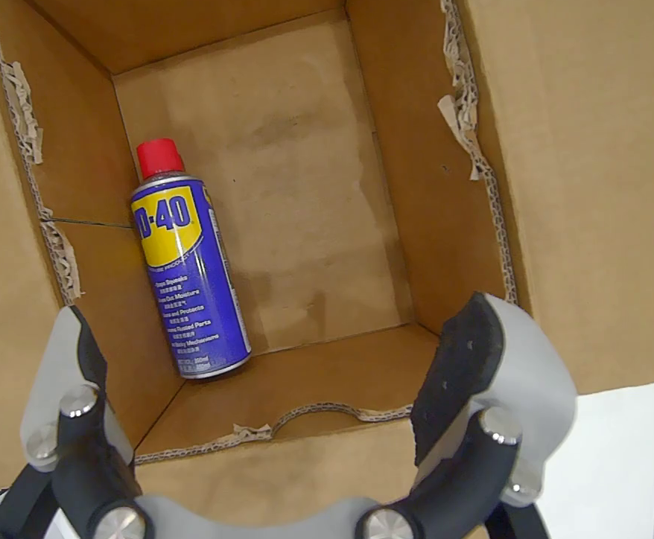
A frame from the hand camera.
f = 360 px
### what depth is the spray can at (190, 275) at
10 inches

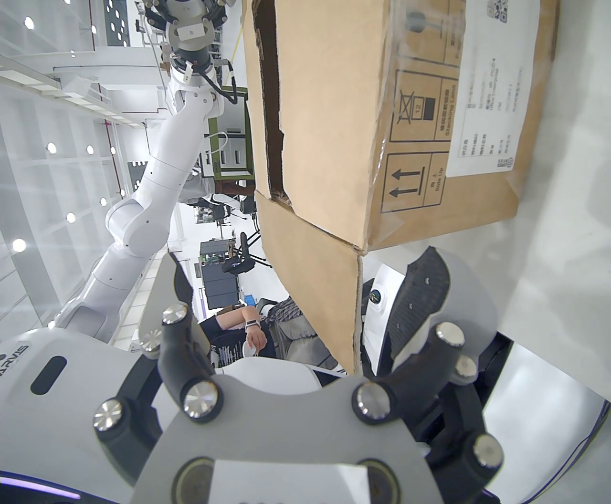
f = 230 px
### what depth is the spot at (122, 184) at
226 inches

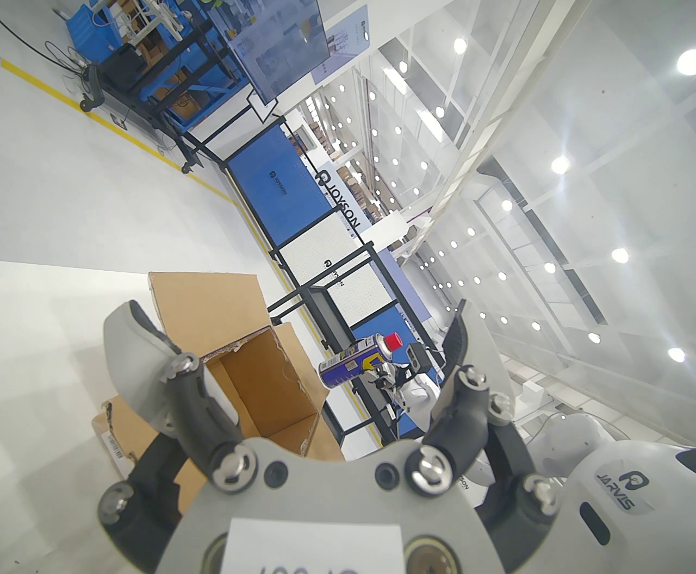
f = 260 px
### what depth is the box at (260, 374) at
23 inches

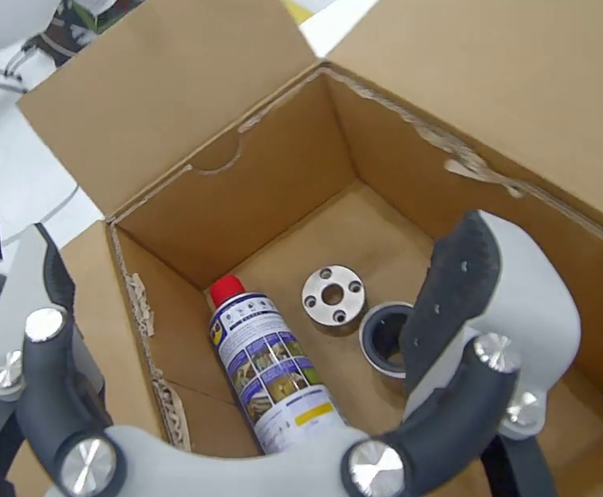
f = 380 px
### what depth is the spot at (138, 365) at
9 inches

